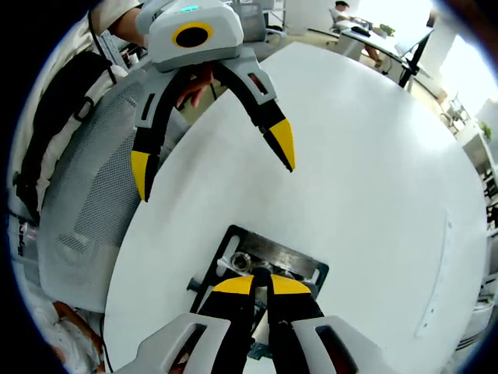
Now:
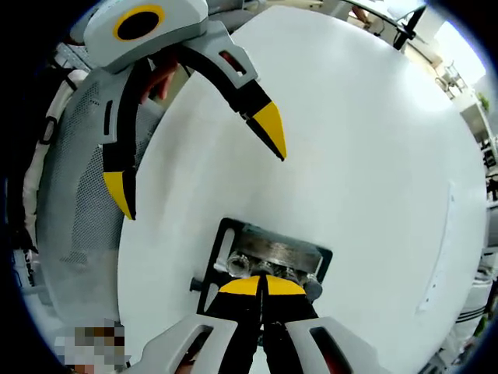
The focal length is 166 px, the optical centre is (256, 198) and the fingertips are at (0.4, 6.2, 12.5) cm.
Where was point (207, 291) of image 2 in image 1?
[204, 293]
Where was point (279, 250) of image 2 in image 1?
[281, 253]
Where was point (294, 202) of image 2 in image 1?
[297, 215]
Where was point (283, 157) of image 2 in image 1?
[292, 168]
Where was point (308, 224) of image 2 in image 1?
[308, 236]
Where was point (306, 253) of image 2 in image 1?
[306, 259]
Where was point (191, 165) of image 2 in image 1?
[207, 175]
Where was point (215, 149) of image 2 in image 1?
[230, 165]
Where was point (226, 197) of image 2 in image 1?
[236, 206]
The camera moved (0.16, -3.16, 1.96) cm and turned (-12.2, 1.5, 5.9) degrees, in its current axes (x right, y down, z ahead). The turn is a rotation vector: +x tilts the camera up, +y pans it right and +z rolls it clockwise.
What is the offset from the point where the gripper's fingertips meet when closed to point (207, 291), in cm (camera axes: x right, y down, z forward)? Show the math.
Same point in image 1: (204, 293)
Lens distortion: significant, but it mostly cancels in the depth
Without the rotation = (204, 293) rotated by (12.2, -1.5, -5.9) degrees = (212, 256)
Shift in y = 256 − 291 = -35 px
Pixels from centre = 256 − 198 = 58 px
Depth = (focal length × move down − pixels from centre × move ahead) / shift = (166 × (-3.16) − 58 × 1.96) / (-35) = (-524.56 − 113.68) / (-35) = -638.24 / (-35) = 18.2 cm
Right of the camera ≈ -6.4 cm
Down from the camera ≈ 11.8 cm
Offset = (right, down, depth) − fingertips = (-6.4, 11.8, 18.2) − (0.4, 6.2, 12.5) = (-6.8, 5.6, 5.7) cm
If I closed now, would that point be between the fingertips? no
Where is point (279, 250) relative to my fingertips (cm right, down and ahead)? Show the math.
Same point in image 1: (281, 253)
Lens distortion: small
Without the rotation = (281, 253) rotated by (12.2, -1.5, -5.9) degrees = (279, 213)
Shift in y = 213 − 250 = -37 px
Pixels from centre = 213 − 198 = 15 px
Depth = (focal length × move down − pixels from centre × move ahead) / shift = (166 × (-3.16) − 15 × 1.96) / (-37) = (-524.56 − 29.4) / (-37) = -553.96 / (-37) = 15.0 cm
Right of the camera ≈ 2.2 cm
Down from the camera ≈ 4.9 cm
Offset = (right, down, depth) − fingertips = (2.2, 4.9, 15.0) − (0.4, 6.2, 12.5) = (1.8, -1.3, 2.5) cm
If I closed now, would that point be between the fingertips? no
